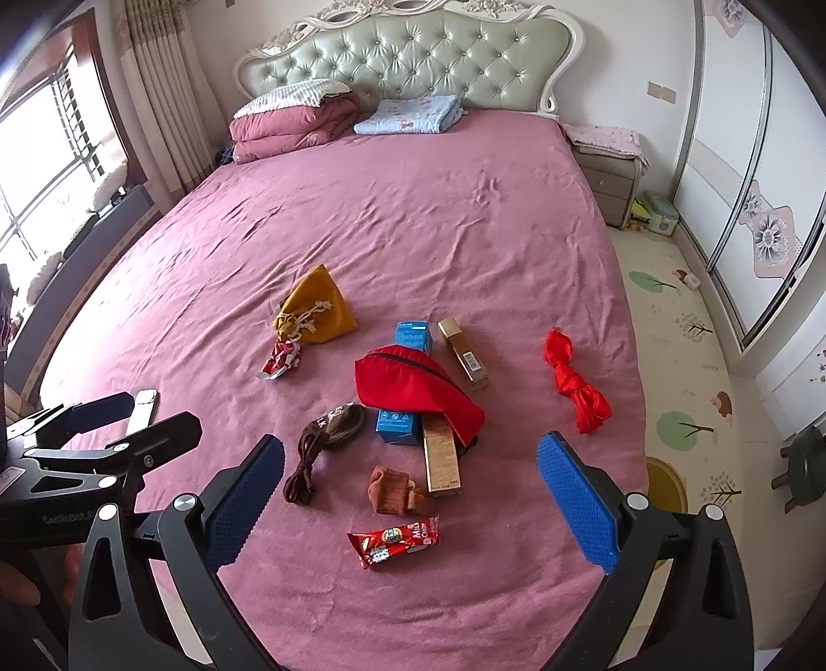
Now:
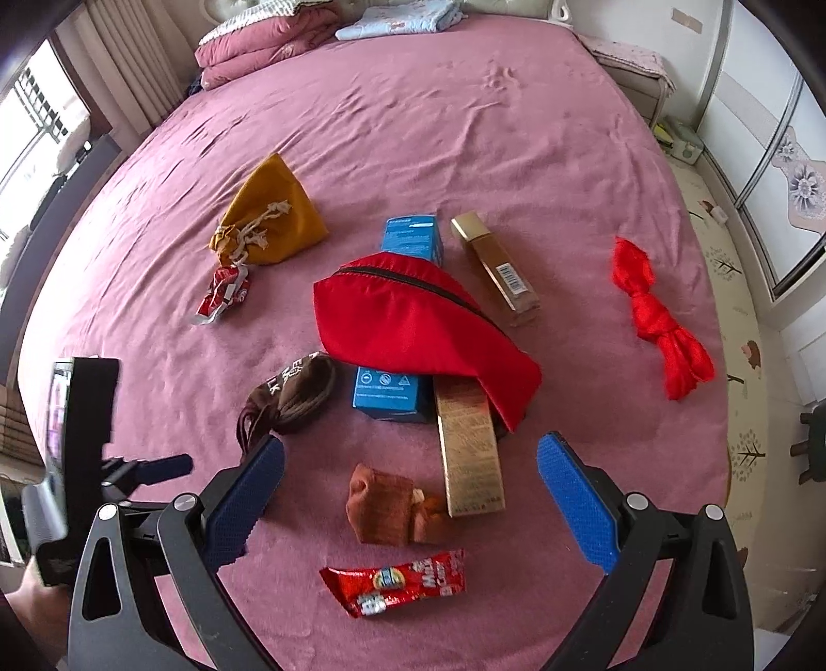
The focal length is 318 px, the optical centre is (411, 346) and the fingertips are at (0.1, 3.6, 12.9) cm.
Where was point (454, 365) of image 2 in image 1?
[432, 406]
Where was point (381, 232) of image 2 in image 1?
[393, 329]
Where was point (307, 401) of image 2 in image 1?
[345, 431]
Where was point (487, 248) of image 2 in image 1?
[458, 342]
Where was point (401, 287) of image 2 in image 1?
[406, 366]
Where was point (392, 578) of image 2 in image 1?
[394, 533]
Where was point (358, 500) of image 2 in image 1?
[376, 483]
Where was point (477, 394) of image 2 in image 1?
[446, 425]
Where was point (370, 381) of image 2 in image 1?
[386, 417]
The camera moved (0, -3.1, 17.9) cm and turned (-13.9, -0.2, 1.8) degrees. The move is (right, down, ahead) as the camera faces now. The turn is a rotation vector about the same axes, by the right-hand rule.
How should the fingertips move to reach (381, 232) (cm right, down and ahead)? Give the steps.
Match in image 1: (393, 329)
Lens distortion: too large to triangulate
Depth by eye: about 33.1 cm
Right of the camera: about -3.3 cm
Down from the camera: about -12.5 cm
From the fingertips = (right, down, depth) - fingertips = (-3.3, -12.5, 33.1) - (0.1, 3.6, 12.9) = (-3.4, -16.1, 20.2) cm
Would closing now pinch that exact spot? no
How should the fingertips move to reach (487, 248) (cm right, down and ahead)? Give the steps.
Match in image 1: (458, 342)
Lens distortion: too large to triangulate
Depth by eye: about 27.6 cm
Right of the camera: about 7.0 cm
Down from the camera: about -9.0 cm
From the fingertips = (right, down, depth) - fingertips = (7.0, -9.0, 27.6) - (0.1, 3.6, 12.9) = (6.9, -12.6, 14.7) cm
Would closing now pinch that exact spot? no
